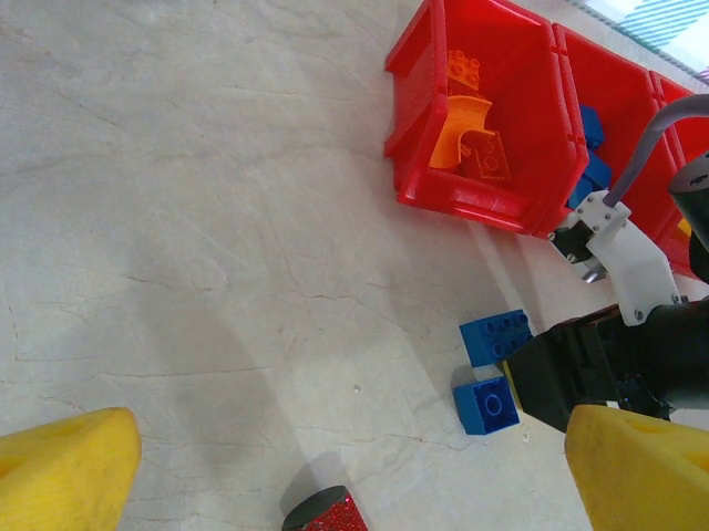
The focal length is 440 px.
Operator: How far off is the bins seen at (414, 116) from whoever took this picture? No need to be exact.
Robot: 12 inches.
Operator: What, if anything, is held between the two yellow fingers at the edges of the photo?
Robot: Nothing
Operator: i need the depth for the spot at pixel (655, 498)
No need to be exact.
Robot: About 3 inches.
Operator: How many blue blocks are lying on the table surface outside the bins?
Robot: Two blue blocks
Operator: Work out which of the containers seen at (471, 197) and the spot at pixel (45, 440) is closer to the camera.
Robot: The nearer one is the spot at pixel (45, 440).
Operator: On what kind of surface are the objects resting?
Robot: The objects are resting on a pale, stone-like surface with fine crack-like lines.
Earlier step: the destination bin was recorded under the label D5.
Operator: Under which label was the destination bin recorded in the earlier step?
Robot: The destination bin was recorded under the label D5.
